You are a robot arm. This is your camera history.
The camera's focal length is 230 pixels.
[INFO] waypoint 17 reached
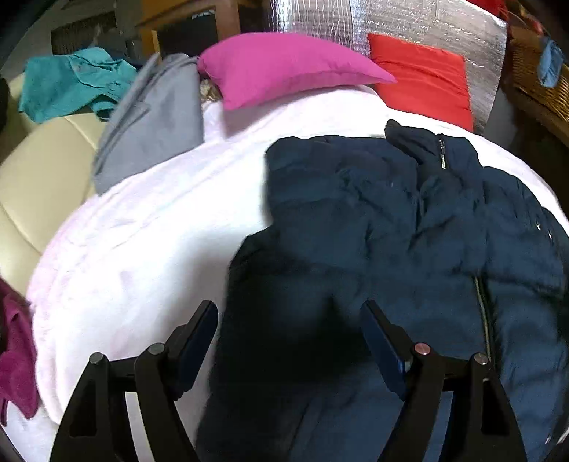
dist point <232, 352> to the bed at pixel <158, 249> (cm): 15.0
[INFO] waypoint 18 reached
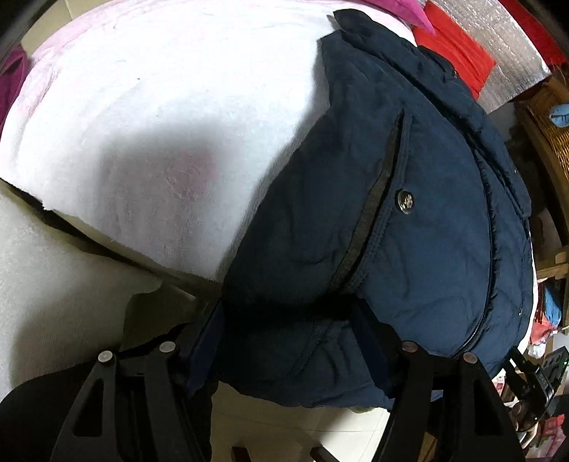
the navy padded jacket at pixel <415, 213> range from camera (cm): 12.1
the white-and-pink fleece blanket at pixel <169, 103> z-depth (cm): 11.1
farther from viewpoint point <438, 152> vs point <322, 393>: point <438, 152>
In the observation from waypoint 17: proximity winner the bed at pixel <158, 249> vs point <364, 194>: point <364, 194>
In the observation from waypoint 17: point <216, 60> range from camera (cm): 36.0
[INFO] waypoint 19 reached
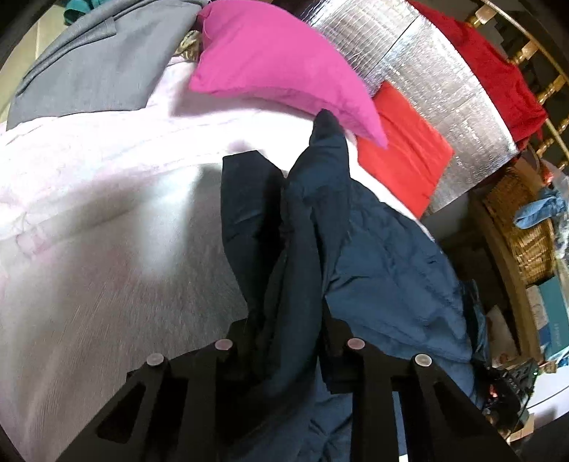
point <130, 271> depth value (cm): 14.6
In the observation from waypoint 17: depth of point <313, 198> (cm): 20.2
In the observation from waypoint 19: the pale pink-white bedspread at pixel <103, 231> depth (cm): 14.6
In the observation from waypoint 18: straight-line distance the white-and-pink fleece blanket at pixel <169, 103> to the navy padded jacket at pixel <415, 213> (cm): 16.6
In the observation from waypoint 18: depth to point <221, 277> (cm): 10.7
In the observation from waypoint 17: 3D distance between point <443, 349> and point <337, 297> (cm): 9.9
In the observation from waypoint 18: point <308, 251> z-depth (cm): 10.6
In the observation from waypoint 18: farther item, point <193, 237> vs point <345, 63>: point <345, 63>
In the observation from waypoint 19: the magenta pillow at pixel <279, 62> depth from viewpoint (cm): 24.9
